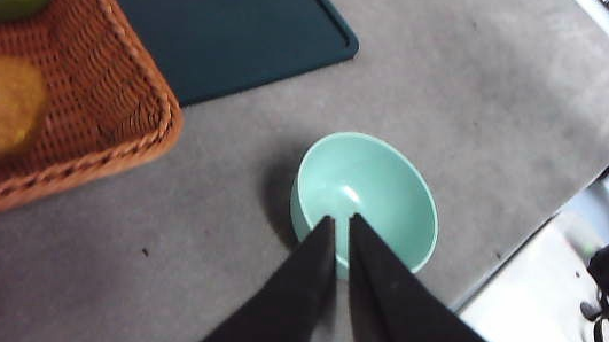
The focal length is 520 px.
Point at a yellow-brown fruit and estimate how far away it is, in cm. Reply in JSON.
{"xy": [1, 105], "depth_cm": 30.2}
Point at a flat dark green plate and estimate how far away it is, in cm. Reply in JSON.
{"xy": [226, 18], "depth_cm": 50.4}
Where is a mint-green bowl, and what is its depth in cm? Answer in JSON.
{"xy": [369, 184], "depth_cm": 44.6}
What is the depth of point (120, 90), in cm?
35.5
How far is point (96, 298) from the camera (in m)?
0.315
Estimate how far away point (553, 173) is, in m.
0.623
